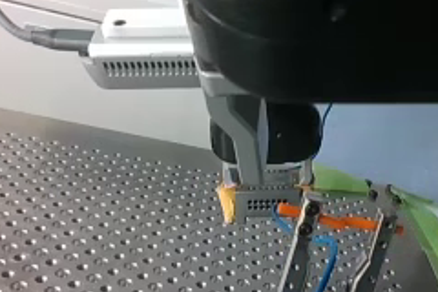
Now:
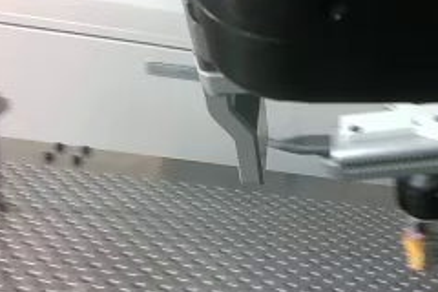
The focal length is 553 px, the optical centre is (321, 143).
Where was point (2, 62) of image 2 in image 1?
out of view
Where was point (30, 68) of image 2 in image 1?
out of view
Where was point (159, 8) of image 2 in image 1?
out of view
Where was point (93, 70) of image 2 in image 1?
out of view
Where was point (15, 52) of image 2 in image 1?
out of view
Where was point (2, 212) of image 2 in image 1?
out of view
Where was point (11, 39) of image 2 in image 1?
out of view
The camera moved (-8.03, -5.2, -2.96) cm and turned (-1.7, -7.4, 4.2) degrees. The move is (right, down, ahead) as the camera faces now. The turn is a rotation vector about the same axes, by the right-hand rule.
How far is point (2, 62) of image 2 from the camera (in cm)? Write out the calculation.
Match in image 1: out of view, so can't triangulate
Depth ≈ 105.5 cm
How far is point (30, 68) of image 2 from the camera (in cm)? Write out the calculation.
Match in image 1: out of view, so can't triangulate
Depth ≈ 106.1 cm
